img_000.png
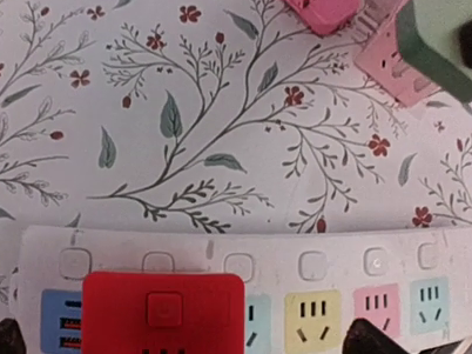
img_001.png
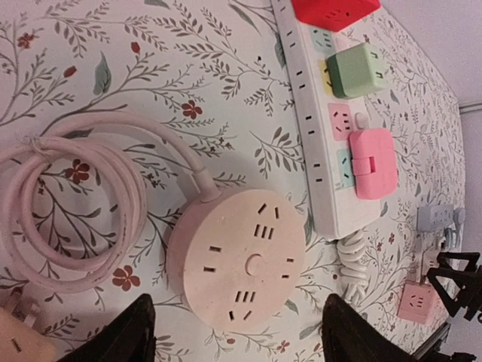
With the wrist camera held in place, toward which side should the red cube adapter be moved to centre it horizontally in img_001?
left
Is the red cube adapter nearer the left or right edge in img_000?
left
